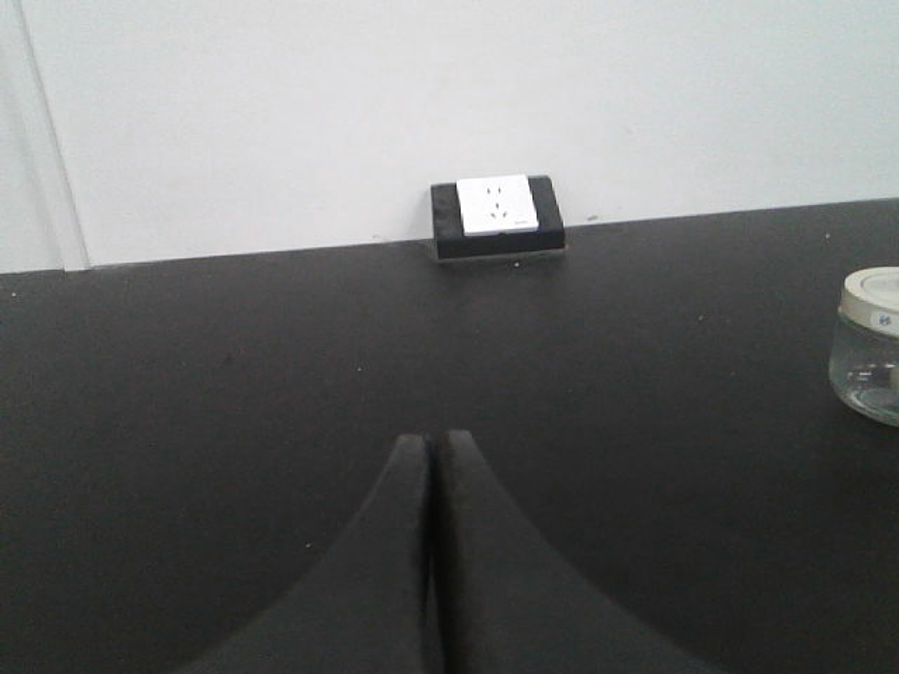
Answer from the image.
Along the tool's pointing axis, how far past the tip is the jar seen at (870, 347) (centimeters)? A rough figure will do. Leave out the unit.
27
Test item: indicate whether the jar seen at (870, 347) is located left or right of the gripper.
right
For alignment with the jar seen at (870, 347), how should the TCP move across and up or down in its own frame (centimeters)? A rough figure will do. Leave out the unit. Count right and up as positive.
[26, -10]
